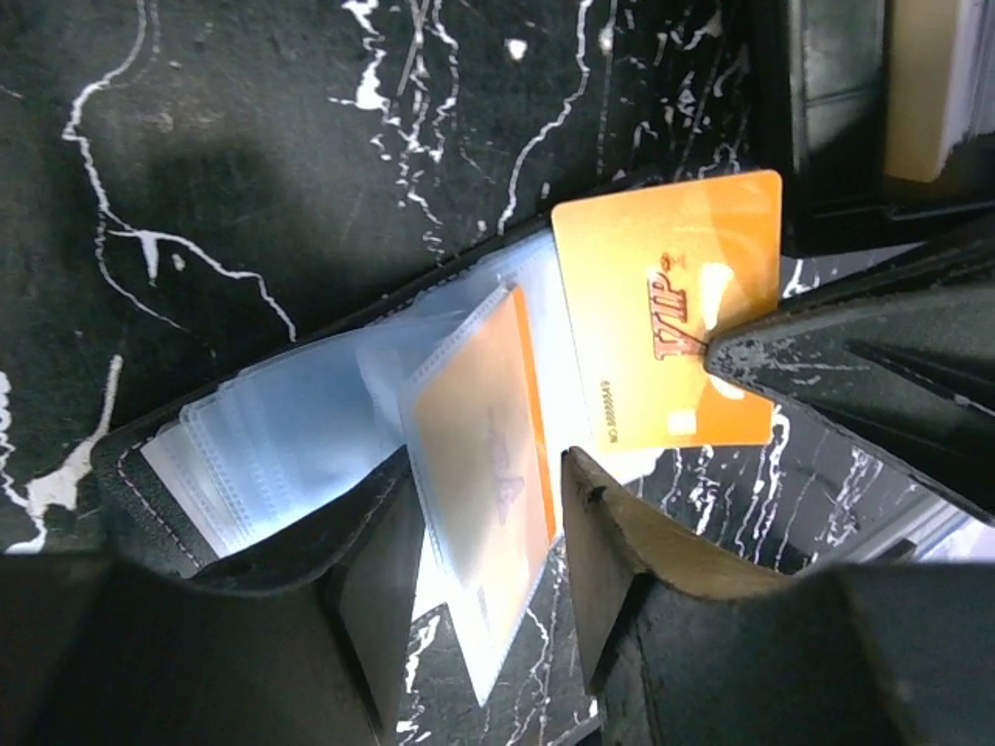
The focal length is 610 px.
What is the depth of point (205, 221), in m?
0.11
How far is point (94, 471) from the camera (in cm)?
12.1
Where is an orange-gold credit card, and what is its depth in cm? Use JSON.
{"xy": [669, 264], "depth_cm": 15.6}
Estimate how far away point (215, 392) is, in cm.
12.6
